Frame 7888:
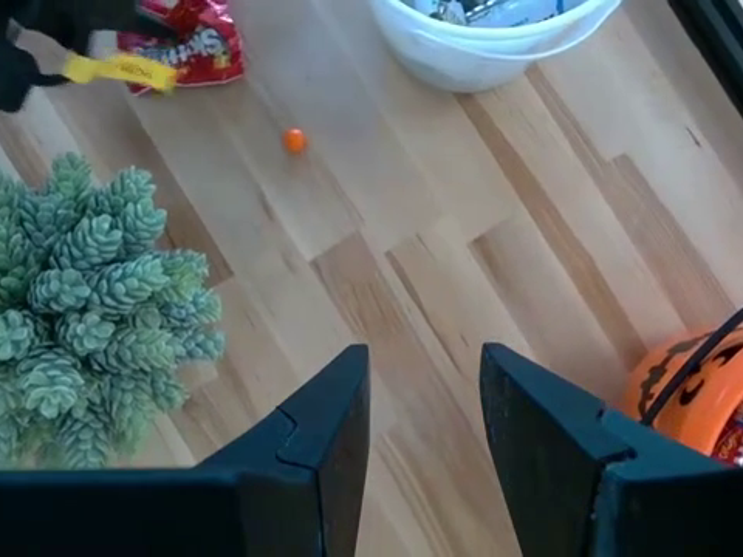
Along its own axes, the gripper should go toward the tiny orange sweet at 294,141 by 6.9 cm to the left and 2.5 cm up.
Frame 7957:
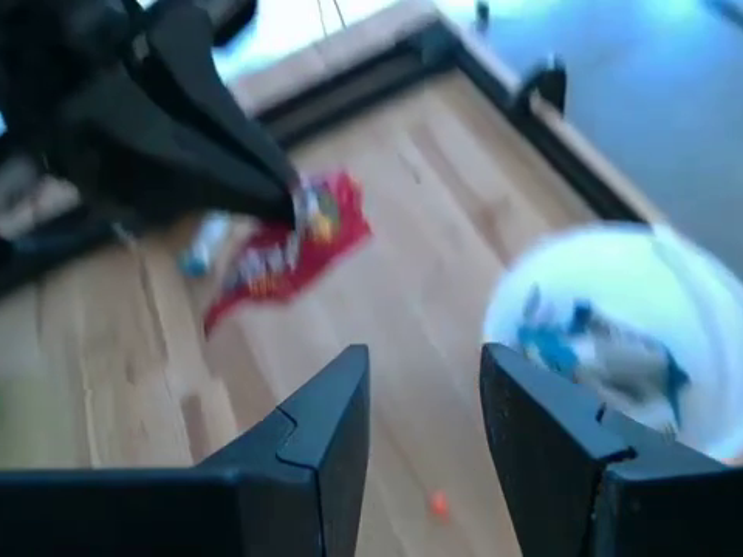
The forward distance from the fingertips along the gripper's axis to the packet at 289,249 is 6.6 cm.
